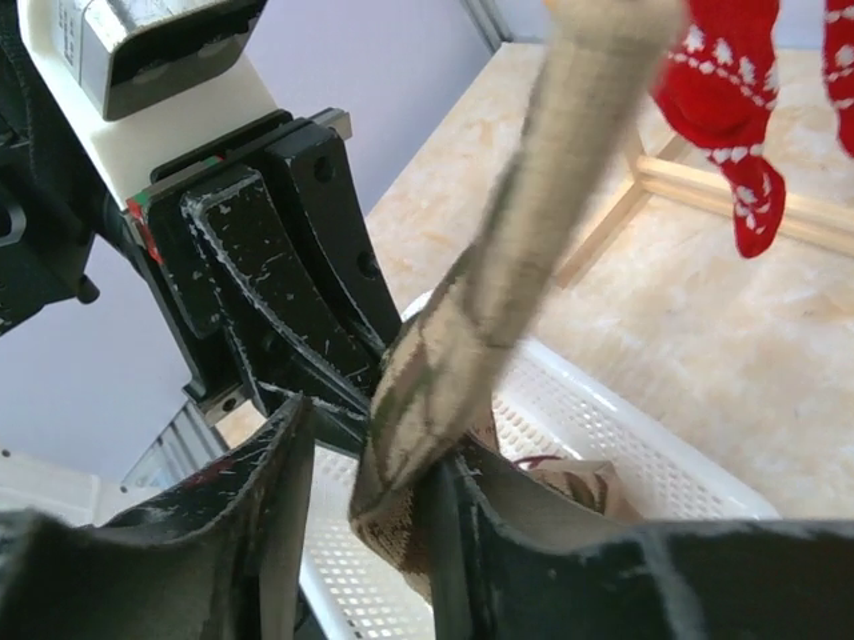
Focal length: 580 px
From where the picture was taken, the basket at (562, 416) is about forty-seven centimetres away.
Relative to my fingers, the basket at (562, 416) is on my right.
